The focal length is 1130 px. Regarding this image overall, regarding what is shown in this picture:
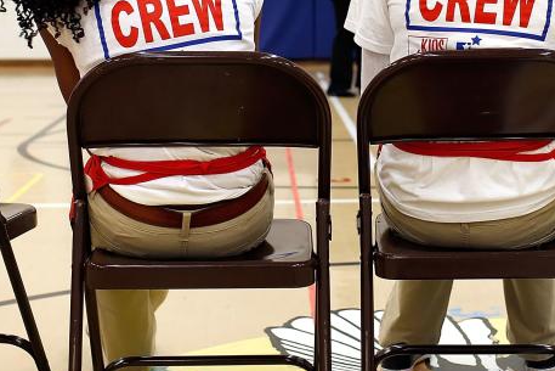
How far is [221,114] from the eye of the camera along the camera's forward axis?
172cm

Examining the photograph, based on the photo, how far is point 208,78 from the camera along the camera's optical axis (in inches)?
66.4

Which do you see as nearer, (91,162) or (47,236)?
(91,162)

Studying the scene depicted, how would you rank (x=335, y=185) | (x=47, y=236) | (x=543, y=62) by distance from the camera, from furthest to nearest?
(x=335, y=185)
(x=47, y=236)
(x=543, y=62)

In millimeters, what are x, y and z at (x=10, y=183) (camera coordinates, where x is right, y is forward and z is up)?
(-1110, 4736, 12)

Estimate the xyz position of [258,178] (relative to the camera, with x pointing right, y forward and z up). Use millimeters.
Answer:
(-33, 1958, 13)

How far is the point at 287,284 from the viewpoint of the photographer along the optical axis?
1.79 metres

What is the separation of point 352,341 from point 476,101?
971 mm

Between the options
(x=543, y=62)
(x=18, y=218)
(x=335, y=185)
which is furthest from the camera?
(x=335, y=185)

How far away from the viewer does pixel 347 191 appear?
14.8 ft

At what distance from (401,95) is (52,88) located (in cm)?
746

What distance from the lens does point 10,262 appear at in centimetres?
214

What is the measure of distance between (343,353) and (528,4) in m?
0.94

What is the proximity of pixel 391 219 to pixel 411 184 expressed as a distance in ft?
0.25

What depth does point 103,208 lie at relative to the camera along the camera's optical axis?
1.89 metres

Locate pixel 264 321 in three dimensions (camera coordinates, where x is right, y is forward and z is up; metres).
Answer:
(-0.03, 2.72, -0.32)

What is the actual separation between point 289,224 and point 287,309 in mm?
741

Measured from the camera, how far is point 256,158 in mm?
1962

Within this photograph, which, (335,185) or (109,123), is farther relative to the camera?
(335,185)

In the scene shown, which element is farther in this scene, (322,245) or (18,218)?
(18,218)

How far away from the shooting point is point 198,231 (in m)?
1.86

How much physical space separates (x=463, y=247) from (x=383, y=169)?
0.69 feet

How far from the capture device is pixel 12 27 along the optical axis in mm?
10461
